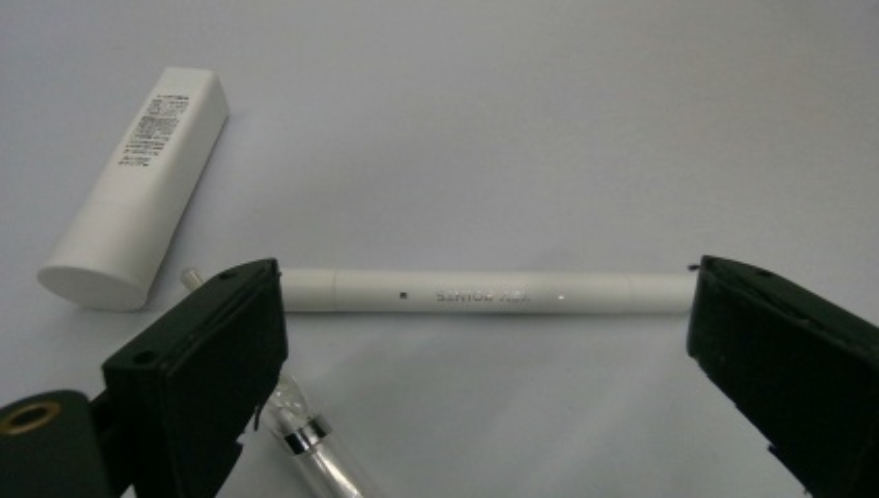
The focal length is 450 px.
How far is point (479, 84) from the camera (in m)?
0.206
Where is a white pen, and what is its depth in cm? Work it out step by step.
Pixel: (488, 293)
Endpoints: (488, 272), (488, 311)
Apparent span = 311 - 272 = 39 px
True span: about 1.2 cm
Distance from the camera = focal length * true span / apparent span = 450 * 1.2 / 39 = 13.8 cm
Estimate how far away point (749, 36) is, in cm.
25.1
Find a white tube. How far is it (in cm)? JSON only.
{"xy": [139, 187], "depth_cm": 13.2}
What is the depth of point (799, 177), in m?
0.191
